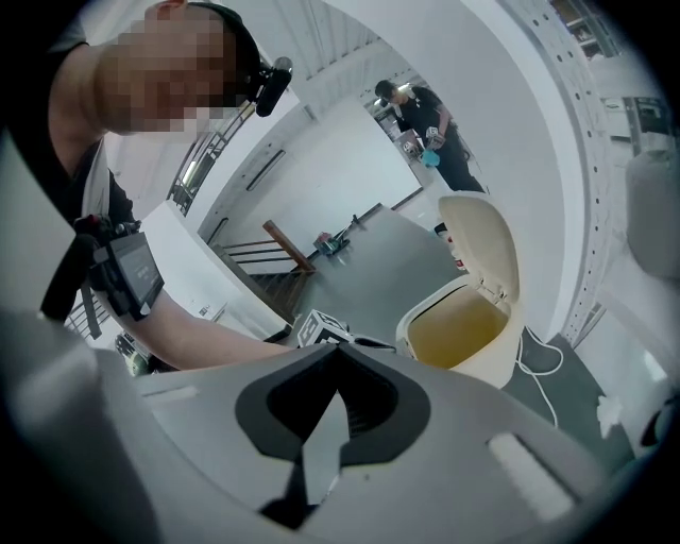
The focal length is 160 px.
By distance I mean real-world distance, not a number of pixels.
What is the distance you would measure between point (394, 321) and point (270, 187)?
390.4 centimetres

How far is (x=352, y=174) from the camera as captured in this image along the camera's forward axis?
10.975 ft

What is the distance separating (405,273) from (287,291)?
78.78 inches

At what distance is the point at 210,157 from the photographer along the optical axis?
7.547 feet

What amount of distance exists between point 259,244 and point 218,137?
7.971ft

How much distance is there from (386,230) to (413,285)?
1.33 meters

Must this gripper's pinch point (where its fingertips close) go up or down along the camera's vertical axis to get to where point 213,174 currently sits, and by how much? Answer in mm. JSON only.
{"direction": "up", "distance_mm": 1766}

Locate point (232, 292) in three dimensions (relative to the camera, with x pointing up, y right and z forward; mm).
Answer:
(-282, -1145, 1499)

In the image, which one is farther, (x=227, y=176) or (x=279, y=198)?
(x=279, y=198)

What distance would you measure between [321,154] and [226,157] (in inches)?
76.67

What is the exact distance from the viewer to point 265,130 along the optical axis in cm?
199.6

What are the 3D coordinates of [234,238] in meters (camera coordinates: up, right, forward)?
(0.760, -2.935, 3.939)

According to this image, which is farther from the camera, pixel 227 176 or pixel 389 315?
pixel 227 176

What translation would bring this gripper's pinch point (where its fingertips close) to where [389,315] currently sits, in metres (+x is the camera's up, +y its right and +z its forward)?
(-0.263, 0.321, 0.883)

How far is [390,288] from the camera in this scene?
47.16 inches

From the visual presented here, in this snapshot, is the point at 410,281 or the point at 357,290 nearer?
the point at 410,281

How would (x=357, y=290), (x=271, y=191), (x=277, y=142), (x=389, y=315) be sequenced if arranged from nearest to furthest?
(x=389, y=315) → (x=357, y=290) → (x=277, y=142) → (x=271, y=191)

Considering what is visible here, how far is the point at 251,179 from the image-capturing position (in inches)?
126.43

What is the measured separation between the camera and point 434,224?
78.10 inches

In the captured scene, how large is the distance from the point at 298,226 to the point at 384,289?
10.474 feet

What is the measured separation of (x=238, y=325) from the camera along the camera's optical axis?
1.33m

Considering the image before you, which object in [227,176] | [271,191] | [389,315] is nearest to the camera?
[389,315]

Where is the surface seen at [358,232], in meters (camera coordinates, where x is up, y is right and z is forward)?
(0.661, 0.348, 3.077)

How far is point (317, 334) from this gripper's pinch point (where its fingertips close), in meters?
0.16

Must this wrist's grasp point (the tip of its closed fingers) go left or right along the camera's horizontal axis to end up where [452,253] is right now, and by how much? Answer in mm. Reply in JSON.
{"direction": "right", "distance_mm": 644}

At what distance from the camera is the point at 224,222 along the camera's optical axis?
138.61 inches

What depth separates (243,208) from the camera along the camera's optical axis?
362.8 centimetres
